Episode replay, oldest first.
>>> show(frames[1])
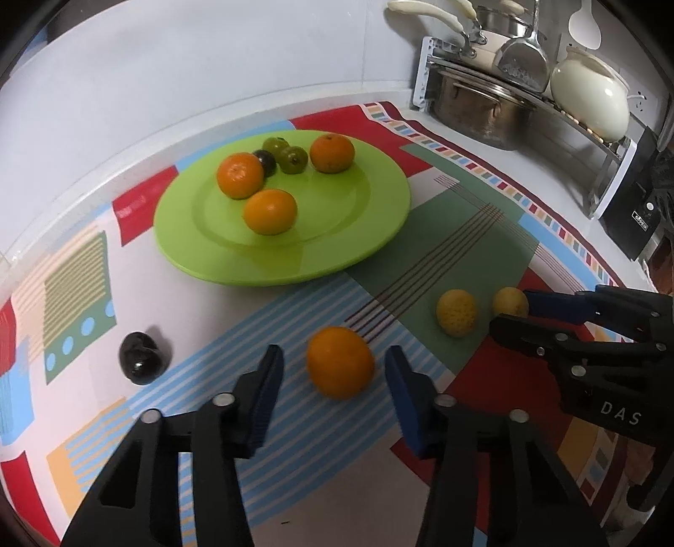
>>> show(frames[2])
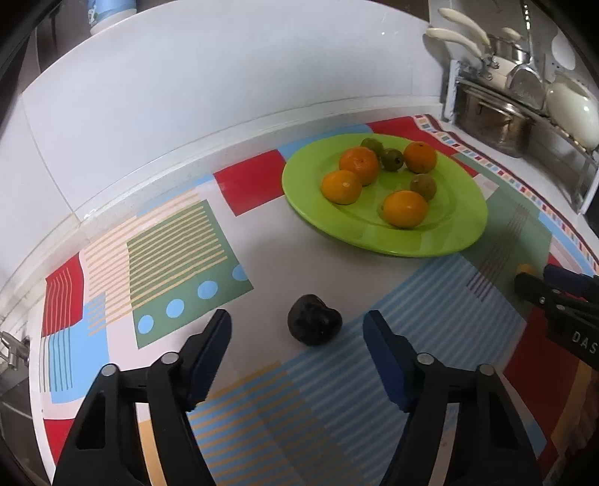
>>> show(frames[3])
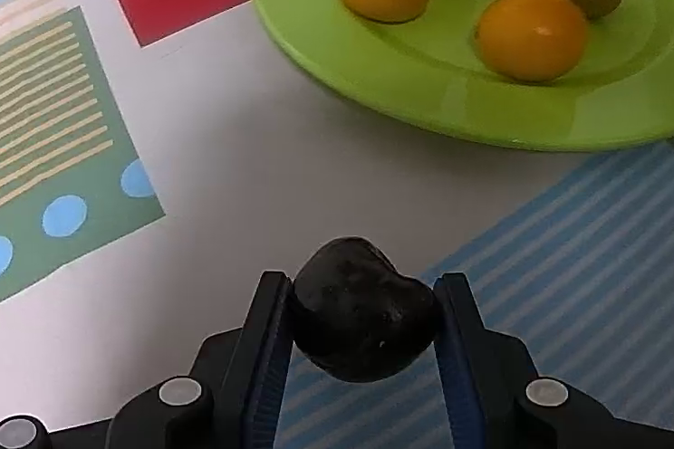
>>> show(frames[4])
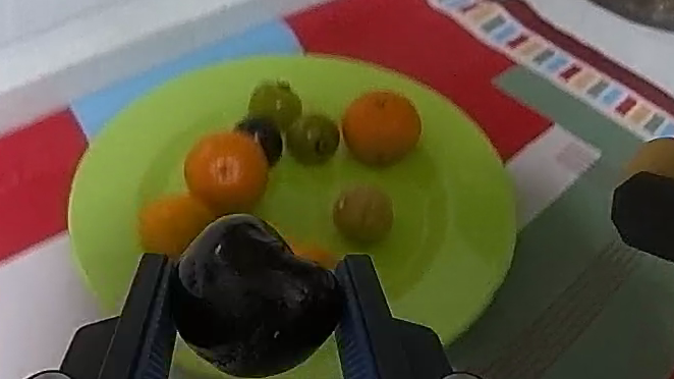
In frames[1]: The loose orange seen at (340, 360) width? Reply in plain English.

The width across the loose orange seen at (340, 360) works out to 30 millimeters.

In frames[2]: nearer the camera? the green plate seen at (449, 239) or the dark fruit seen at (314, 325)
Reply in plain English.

When the green plate seen at (449, 239) and the dark fruit seen at (314, 325) are compared by distance to the camera, the closer is the dark fruit.

